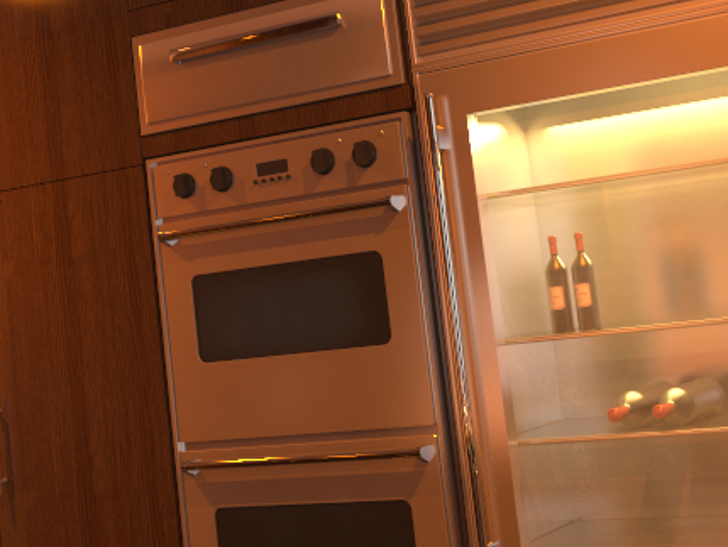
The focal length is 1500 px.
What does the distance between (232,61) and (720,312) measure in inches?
52.2

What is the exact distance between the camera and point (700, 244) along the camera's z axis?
312cm

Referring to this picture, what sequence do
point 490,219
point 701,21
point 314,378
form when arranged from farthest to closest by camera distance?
point 314,378
point 490,219
point 701,21

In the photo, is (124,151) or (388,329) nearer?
(388,329)

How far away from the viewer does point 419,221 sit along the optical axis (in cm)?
343

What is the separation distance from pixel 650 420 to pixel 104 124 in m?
1.60

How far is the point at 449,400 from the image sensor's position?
11.3 feet

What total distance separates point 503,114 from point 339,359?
70 cm

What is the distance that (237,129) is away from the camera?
12.0ft

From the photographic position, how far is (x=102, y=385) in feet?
12.8

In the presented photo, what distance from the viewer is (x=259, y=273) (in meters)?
3.64

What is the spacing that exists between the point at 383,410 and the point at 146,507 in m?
0.74

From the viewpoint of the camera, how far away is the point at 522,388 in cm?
333

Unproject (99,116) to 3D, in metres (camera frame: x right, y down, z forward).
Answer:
(-0.69, -0.41, 3.88)

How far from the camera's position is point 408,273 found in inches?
135

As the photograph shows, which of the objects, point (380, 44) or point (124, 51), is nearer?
point (380, 44)

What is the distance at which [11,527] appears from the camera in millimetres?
4061

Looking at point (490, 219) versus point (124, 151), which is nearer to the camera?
point (490, 219)

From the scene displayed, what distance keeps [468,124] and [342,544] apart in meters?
1.02

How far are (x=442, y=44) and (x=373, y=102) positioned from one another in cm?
22

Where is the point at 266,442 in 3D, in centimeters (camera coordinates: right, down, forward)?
(-24, 40, 366)

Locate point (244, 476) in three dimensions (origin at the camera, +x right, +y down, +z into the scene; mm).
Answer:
(-289, 487, 3676)

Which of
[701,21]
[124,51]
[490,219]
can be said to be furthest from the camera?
[124,51]
